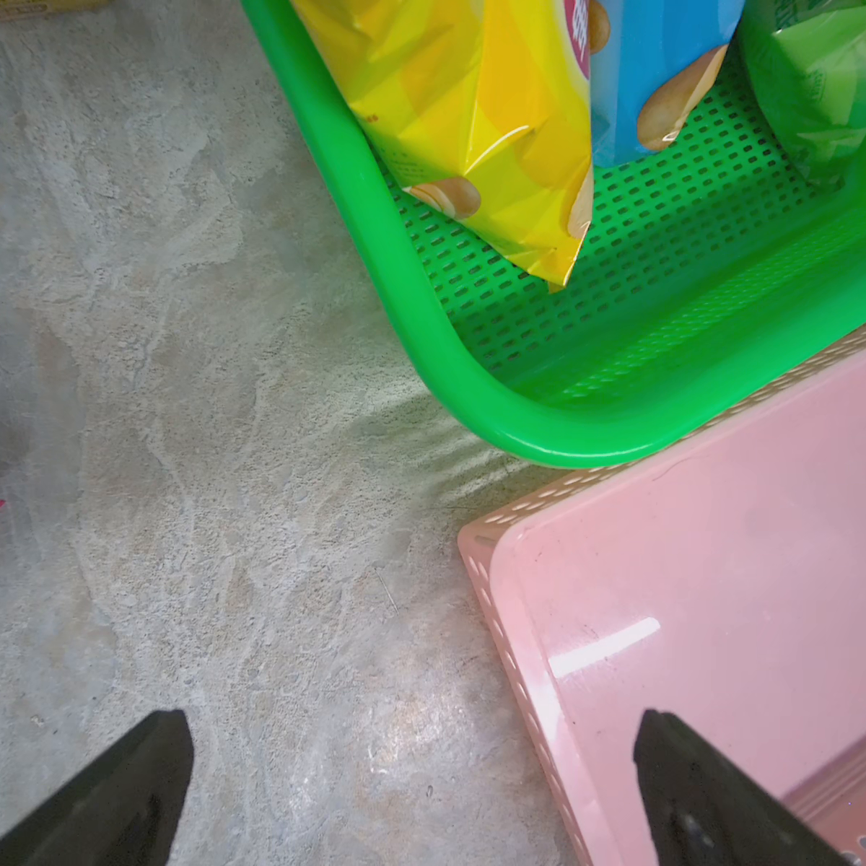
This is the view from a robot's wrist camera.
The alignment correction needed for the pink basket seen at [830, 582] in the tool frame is 24cm to the right and 10cm down.
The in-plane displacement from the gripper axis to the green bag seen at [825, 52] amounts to 17cm to the right and 14cm up.
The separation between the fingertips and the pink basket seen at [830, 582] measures 31cm.
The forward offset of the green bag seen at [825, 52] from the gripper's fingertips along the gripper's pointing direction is 19cm.
